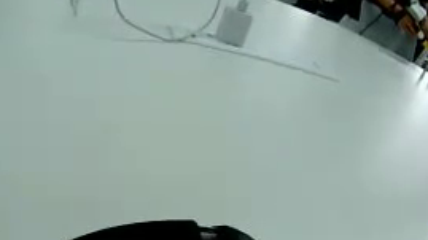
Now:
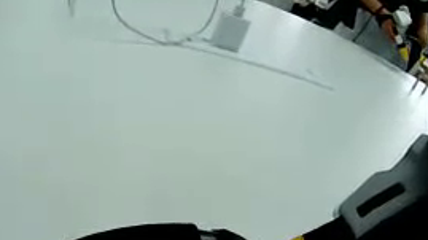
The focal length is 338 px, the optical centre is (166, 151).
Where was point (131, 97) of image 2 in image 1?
[135, 95]
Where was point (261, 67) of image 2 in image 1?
[266, 61]
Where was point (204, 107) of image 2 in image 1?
[209, 103]
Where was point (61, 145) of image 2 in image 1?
[65, 145]
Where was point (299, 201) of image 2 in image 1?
[306, 195]
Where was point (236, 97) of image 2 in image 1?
[241, 92]
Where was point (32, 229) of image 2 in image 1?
[36, 230]
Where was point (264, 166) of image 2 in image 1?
[270, 160]
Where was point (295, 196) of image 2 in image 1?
[301, 190]
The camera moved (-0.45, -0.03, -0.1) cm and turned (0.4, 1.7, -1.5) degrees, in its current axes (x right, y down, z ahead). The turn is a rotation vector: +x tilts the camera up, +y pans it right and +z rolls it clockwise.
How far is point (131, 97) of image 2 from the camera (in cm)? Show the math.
In image 1: (135, 95)
Lens distortion: small
With the camera's turn undone = (135, 95) rotated by (-0.4, -1.7, 1.5) degrees = (126, 96)
Parallax in x = 126 − 131 = -5 px, too small to triangulate
Depth by eye ≈ 31.2 cm
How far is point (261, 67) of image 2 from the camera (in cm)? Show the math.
In image 1: (266, 61)
Lens distortion: too large to triangulate
Depth by eye ≈ 50.0 cm
